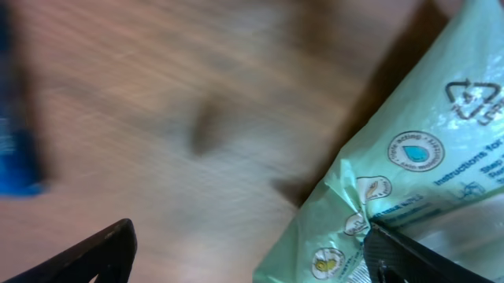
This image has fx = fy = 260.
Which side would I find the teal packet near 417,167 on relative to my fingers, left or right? right
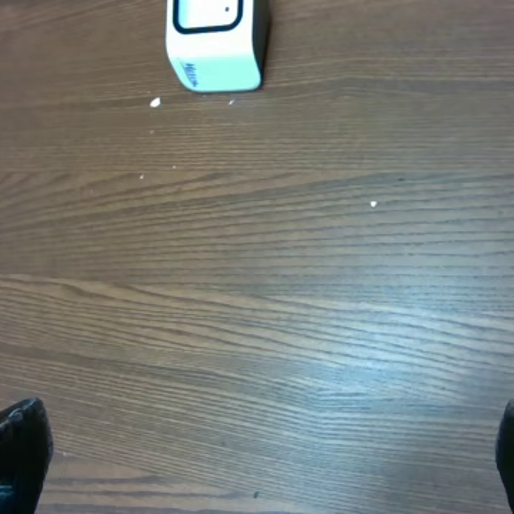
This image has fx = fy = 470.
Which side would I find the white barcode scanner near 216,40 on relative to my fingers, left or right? left
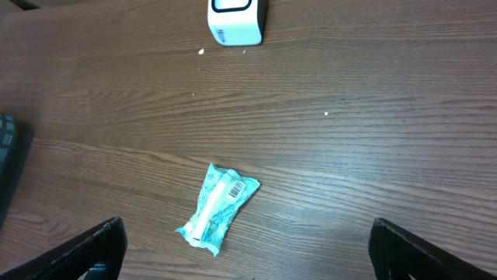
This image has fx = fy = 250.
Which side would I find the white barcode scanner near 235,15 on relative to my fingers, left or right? left
